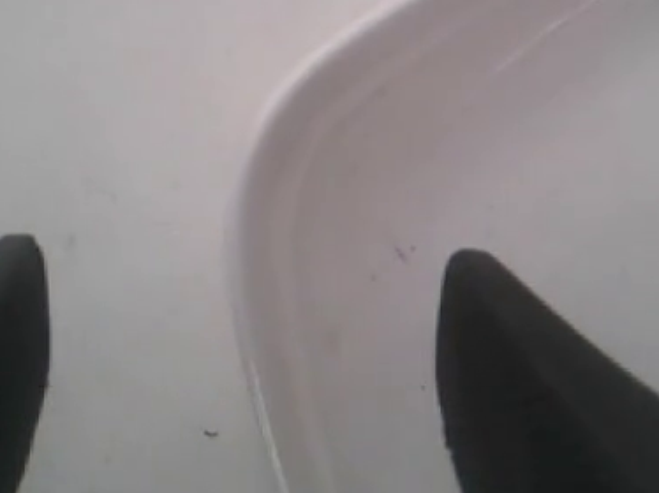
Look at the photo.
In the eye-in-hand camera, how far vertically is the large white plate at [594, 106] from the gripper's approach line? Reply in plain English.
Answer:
On the wrist cam picture, the large white plate is away from where the fingers aim, vertically, by 0.7 cm up.
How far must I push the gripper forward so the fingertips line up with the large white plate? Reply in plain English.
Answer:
The fingertips would draw even with the large white plate after a forward move of 8.3 cm.
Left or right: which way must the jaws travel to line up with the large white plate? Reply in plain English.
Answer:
The lateral correction needed for the large white plate is to the right.
